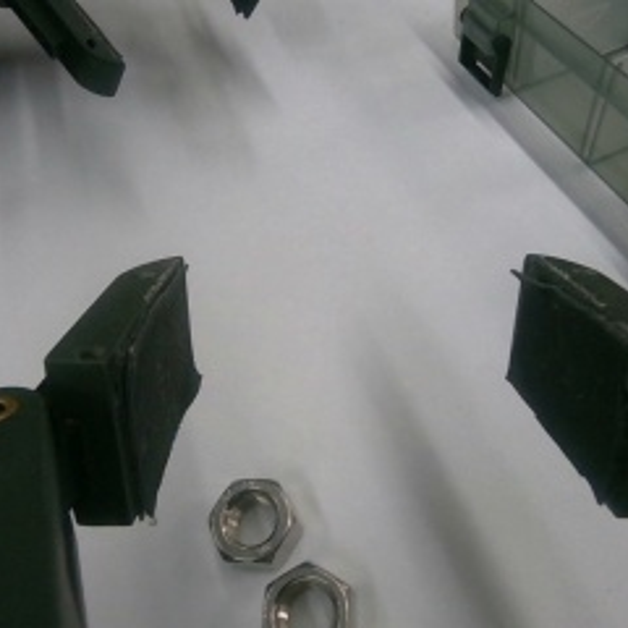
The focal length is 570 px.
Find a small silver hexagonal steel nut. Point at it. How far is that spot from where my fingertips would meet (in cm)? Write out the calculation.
Where the fingertips would meet: pixel (358, 346), depth ≈ 11.2 cm
Small silver hexagonal steel nut: pixel (249, 493), depth ≈ 15.0 cm
Ahead = object depth − fingertip depth = 15.0 − 11.2 = 3.8 cm
Right of the fingertips ≈ -2.5 cm
Down from the fingertips ≈ 4.1 cm
Total distance = √(ahead² + right² + down²) = √(3.8² + (-2.5)² + 4.1²) = 6.1 cm
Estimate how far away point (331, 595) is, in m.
0.133
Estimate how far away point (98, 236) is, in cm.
22.6
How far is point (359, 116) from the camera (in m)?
0.240
